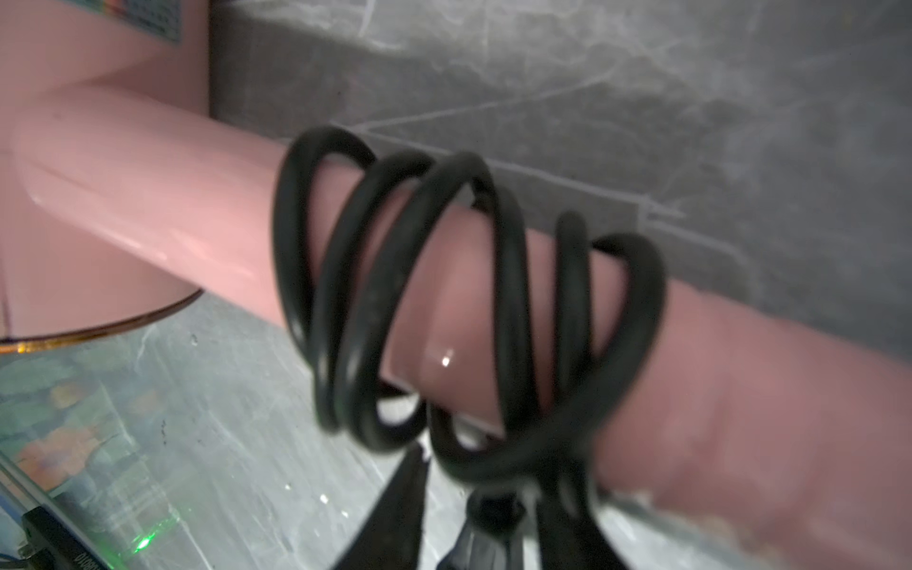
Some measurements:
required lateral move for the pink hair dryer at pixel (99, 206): left
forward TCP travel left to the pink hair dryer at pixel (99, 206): 0.6cm
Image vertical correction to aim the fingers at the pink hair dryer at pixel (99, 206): up
